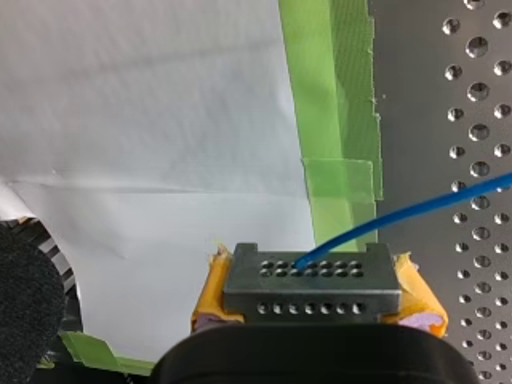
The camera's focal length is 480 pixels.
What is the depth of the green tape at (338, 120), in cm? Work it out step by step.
Actual size ≈ 4.0 cm
Edge pixels: (298, 121), (374, 110)
Apparent size = √((374 − 298)² + (121 − 110)²) = 77 px
Distance from the camera = focal length × actual size / apparent size = 480 × 4.0 / 77 = 24.9 cm
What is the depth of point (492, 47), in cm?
20.4
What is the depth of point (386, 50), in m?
0.22
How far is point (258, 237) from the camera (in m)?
0.32
